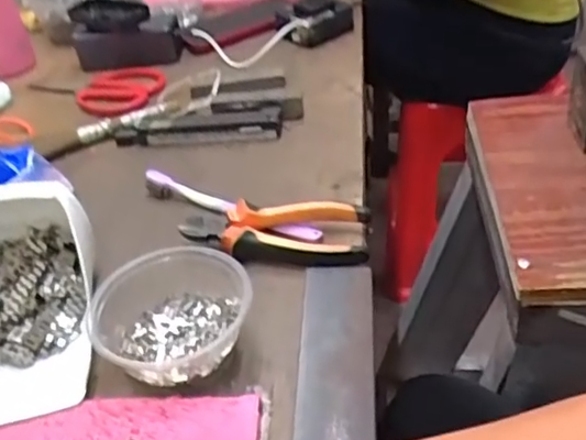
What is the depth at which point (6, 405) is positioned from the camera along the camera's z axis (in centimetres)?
44.4

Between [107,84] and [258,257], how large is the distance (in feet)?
1.24

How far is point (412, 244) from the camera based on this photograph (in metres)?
1.52

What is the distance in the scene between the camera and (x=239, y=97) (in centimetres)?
71.4

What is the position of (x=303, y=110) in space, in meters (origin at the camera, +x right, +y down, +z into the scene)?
(0.011, -0.114, 0.704)

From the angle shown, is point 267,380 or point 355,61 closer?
point 267,380

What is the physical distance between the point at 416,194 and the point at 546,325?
899 millimetres

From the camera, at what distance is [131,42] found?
82.8 centimetres

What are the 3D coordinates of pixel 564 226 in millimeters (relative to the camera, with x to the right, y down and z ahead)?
(231, 5, 583)

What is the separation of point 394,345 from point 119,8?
2.056 ft

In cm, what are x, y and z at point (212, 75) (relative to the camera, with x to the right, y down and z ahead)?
(-9.2, -16.6, 77.0)

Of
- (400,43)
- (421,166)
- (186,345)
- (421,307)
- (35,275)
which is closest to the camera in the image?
(186,345)

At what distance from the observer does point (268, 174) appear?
25.60 inches

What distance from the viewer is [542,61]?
1.21m

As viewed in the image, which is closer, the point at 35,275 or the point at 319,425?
the point at 319,425

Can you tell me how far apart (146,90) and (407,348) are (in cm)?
55.9

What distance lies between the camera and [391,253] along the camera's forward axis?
5.089 feet

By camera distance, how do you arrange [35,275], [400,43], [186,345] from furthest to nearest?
[400,43]
[35,275]
[186,345]

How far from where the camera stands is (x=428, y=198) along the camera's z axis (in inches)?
56.84

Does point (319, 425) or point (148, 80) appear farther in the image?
point (148, 80)

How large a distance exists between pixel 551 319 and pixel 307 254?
205mm

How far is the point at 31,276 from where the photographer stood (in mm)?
505

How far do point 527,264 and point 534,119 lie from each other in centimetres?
23.4
